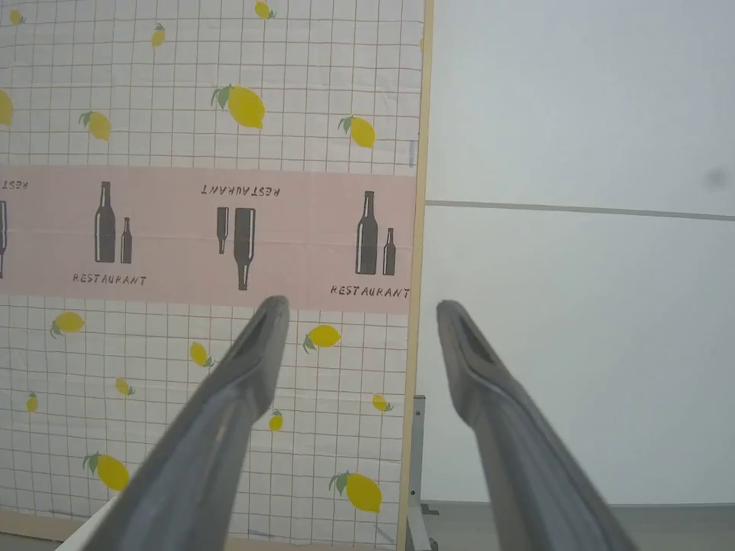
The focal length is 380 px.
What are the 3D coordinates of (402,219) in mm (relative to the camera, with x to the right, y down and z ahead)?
(78, -125, 843)

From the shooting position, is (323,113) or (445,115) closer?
(323,113)

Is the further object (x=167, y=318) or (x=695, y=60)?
(x=695, y=60)

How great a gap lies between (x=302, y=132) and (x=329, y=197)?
15.8 centimetres

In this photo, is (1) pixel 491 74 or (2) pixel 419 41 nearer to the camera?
(2) pixel 419 41

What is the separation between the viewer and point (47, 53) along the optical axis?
809 millimetres

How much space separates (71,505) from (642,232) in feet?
5.249

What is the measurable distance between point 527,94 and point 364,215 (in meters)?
0.558

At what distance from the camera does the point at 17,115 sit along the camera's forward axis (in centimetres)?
81.4

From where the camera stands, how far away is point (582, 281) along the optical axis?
39.89 inches

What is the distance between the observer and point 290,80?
831mm

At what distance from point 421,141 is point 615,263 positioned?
24.25 inches

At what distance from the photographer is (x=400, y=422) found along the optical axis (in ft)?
2.767

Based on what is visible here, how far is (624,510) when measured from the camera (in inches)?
39.22

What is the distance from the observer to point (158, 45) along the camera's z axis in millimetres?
817

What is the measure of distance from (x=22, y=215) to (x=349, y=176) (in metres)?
0.771

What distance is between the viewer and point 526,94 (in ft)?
3.234

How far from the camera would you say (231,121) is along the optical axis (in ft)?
2.722

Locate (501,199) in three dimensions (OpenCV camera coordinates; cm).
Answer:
(35.2, -19.9, 100.3)

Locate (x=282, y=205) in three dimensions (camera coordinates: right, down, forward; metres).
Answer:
(-0.191, -0.157, 0.838)

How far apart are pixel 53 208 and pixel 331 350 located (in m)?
0.722
